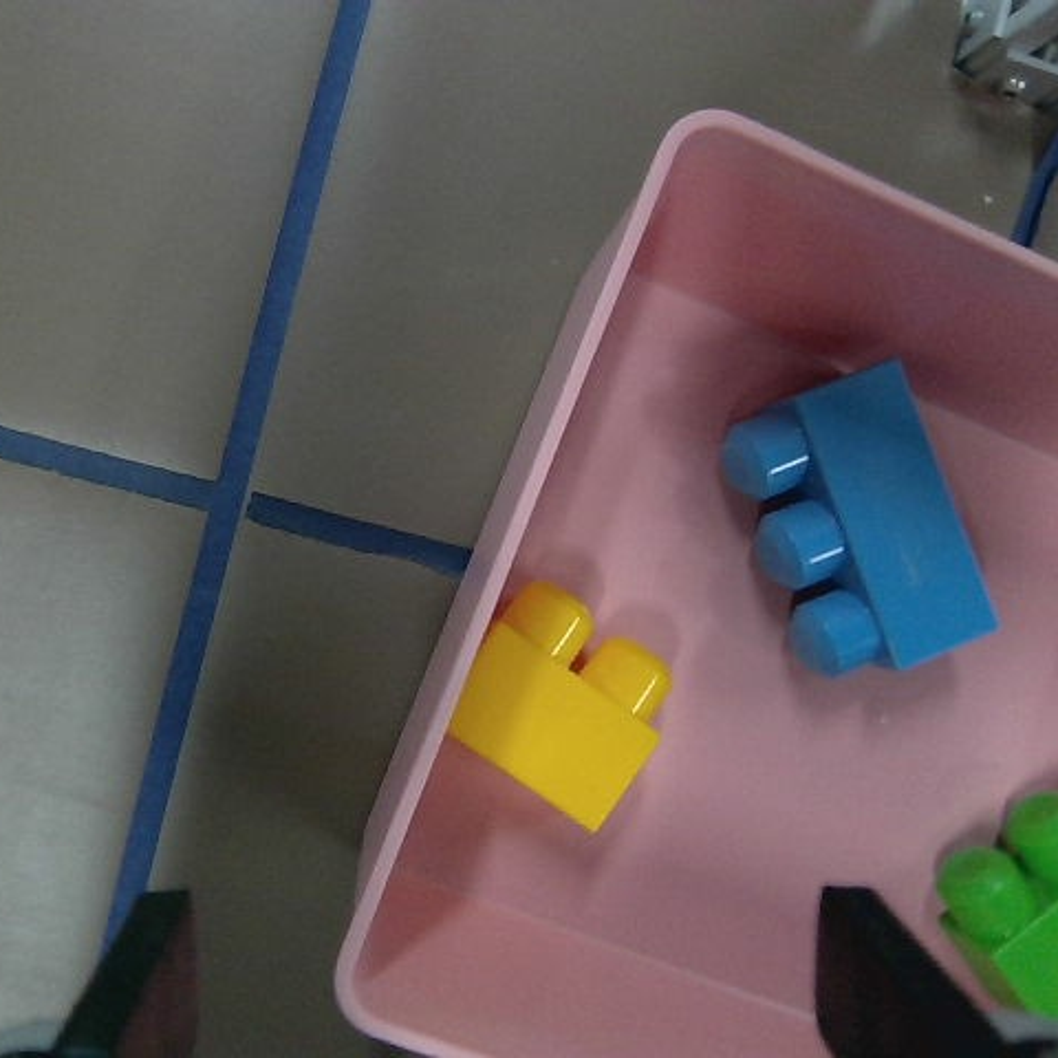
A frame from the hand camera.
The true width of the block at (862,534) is 6.5 centimetres.
